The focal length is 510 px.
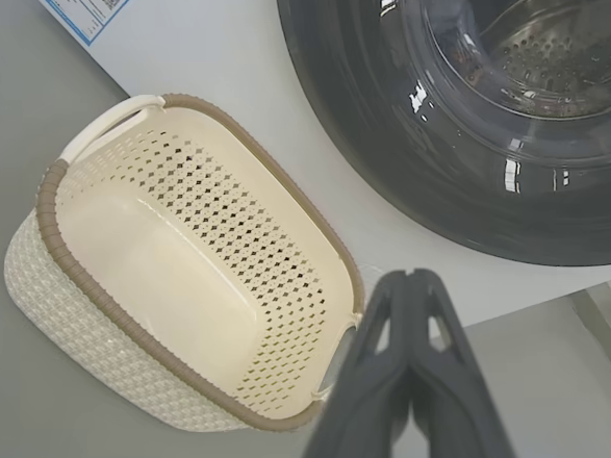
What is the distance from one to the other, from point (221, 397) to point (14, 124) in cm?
32.7

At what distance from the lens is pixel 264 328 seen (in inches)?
24.13

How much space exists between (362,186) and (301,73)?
14.9cm

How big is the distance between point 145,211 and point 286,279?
16.4 cm

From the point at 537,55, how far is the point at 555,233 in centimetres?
16.4

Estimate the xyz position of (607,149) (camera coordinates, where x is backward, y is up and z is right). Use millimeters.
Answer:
(-407, 69, 267)

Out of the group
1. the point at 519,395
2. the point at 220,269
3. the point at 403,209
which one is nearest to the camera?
the point at 403,209

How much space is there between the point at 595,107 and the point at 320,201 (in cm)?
30.4

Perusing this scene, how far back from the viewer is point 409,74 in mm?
432

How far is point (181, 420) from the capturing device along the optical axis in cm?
45.7

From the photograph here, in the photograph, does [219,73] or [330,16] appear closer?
[330,16]

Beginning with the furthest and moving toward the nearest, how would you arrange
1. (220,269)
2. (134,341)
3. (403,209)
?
1. (220,269)
2. (403,209)
3. (134,341)

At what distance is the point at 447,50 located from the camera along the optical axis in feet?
1.425

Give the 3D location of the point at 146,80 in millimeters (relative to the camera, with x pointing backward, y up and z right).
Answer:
(-563, 153, -161)

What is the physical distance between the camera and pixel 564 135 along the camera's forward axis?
1.415 feet

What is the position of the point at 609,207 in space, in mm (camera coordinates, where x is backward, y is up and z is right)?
(-409, 17, 268)

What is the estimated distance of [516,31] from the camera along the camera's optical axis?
41.2 cm

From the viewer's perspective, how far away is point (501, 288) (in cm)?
56.4

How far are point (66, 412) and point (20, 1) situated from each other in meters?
0.403

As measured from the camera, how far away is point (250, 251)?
1.960ft

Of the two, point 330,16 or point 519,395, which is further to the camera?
point 519,395

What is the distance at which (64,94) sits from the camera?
563 mm

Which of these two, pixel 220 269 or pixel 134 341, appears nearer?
pixel 134 341
